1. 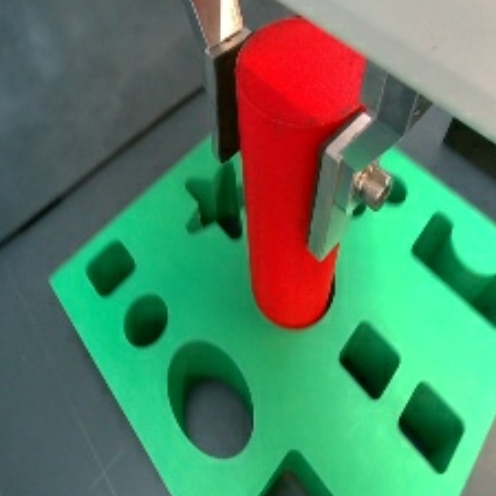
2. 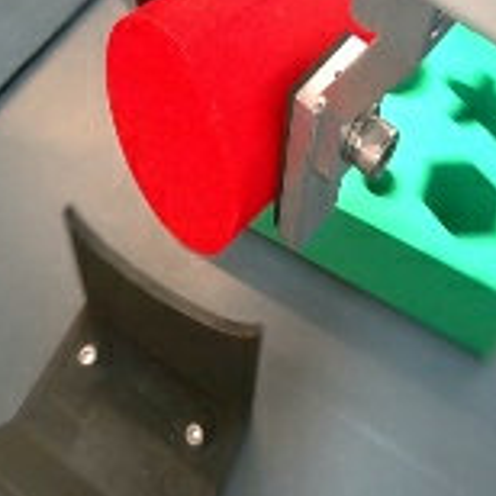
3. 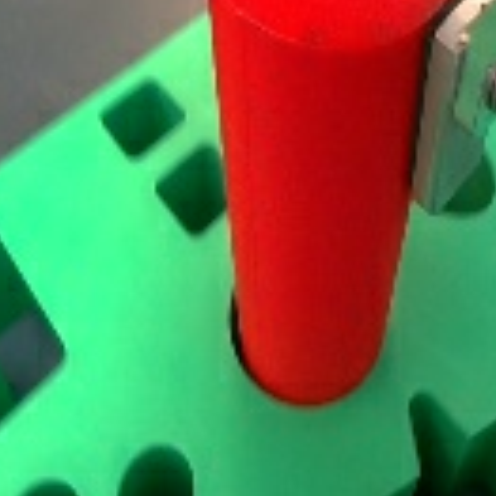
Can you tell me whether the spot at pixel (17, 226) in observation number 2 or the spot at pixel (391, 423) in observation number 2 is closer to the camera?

the spot at pixel (391, 423) in observation number 2

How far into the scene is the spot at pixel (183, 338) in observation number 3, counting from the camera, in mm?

roughly 200 millimetres

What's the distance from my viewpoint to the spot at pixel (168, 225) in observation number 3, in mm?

roughly 221 millimetres

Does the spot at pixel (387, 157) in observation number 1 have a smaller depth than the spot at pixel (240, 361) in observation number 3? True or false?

false

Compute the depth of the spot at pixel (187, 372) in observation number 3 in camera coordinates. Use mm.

roughly 195 millimetres

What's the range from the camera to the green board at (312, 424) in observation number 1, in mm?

roughly 178 millimetres

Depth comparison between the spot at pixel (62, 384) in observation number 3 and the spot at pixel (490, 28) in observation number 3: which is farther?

the spot at pixel (62, 384) in observation number 3

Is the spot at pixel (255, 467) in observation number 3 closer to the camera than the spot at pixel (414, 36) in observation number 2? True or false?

false

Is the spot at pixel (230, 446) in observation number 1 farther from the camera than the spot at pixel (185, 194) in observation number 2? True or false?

true

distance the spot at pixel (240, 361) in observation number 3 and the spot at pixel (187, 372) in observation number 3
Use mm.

roughly 18 millimetres

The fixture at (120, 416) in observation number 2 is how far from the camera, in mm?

roughly 288 millimetres

